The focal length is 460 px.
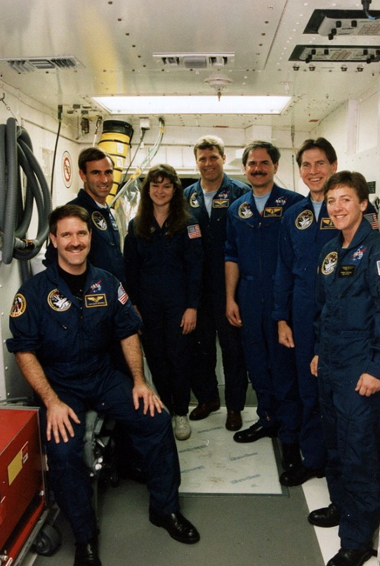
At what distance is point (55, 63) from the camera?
253 cm

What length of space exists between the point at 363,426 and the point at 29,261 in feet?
7.48

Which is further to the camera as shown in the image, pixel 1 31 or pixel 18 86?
pixel 18 86

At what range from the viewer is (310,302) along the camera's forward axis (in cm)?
249

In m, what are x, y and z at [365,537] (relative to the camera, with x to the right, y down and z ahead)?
(0.77, 1.11, 2.02)

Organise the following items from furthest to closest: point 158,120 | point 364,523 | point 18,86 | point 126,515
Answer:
point 158,120 > point 18,86 > point 126,515 > point 364,523

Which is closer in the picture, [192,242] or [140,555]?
[140,555]

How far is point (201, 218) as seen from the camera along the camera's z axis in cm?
327

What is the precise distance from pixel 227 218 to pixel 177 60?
106 centimetres

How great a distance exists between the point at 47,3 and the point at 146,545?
7.89 feet

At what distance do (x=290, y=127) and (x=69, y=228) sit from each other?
9.94 ft

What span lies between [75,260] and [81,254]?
39 millimetres

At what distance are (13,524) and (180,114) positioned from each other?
330 cm

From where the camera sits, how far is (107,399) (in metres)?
2.33

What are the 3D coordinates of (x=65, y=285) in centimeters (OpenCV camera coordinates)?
(-61, 1, 230)

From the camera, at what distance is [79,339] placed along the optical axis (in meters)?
2.27

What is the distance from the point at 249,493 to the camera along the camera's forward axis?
260cm

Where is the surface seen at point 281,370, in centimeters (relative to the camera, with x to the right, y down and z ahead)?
(56, 53, 281)

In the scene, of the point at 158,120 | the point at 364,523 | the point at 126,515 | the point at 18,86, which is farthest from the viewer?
the point at 158,120

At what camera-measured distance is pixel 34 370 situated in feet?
7.29

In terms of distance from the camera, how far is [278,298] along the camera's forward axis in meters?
2.67

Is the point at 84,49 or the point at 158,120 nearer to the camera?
the point at 84,49

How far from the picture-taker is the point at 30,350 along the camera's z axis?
7.34ft
